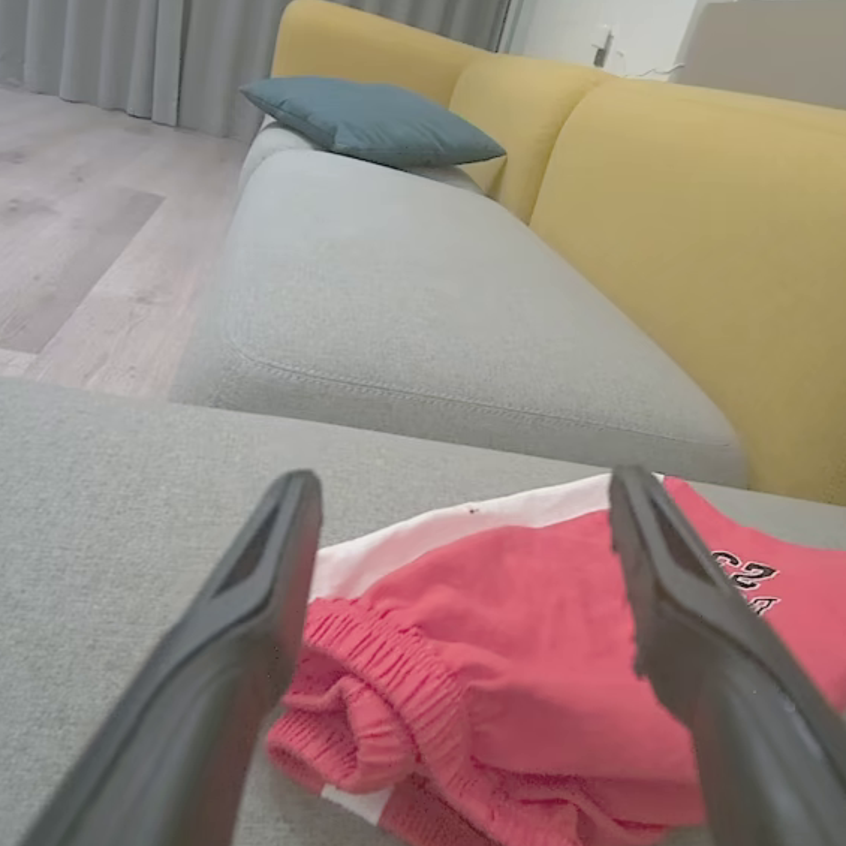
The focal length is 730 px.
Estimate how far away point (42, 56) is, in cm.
316.7
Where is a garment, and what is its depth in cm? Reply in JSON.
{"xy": [476, 726], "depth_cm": 20.2}
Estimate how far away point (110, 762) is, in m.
0.06
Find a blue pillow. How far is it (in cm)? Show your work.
Pixel: (376, 123)
Endpoints: (241, 90), (504, 152)
Size in pixels = √((504 − 241)² + (152 − 90)²) = 270 px
Real size ≈ 65.2 cm
Depth = focal length × real size ÷ size in pixels = 730 × 65.2 ÷ 270 = 176.3 cm
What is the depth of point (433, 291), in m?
0.78
